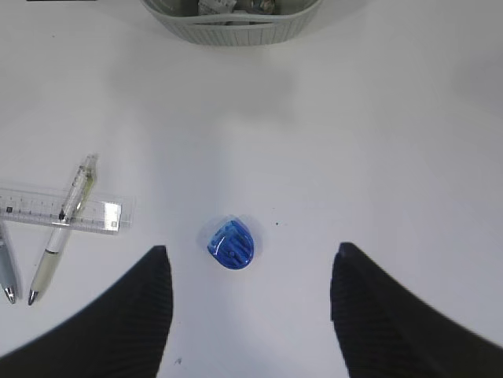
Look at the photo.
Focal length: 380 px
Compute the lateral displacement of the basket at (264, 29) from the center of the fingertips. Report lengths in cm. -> Approximately 1.6 centimeters to the right.
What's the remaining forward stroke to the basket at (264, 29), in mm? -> Approximately 216 millimeters.
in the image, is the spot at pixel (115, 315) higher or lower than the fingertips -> The spot at pixel (115, 315) is lower in the image.
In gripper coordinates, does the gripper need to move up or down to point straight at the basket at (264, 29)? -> Go up.
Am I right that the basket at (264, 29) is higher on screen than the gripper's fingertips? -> Yes.
